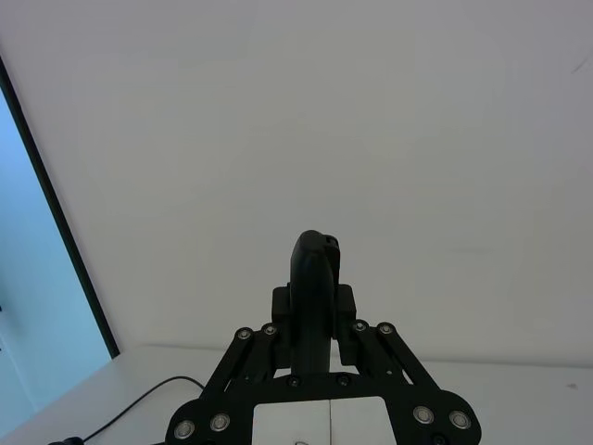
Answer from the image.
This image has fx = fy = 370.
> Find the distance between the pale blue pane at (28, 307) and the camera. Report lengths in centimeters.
97.7 cm
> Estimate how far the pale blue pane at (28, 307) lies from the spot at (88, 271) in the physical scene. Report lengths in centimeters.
36.0 cm
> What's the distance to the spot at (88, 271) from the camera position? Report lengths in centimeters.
78.4 cm
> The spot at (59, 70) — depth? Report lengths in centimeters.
62.8 cm
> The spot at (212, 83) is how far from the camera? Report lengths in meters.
0.549 m
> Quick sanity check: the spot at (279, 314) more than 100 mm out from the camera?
yes
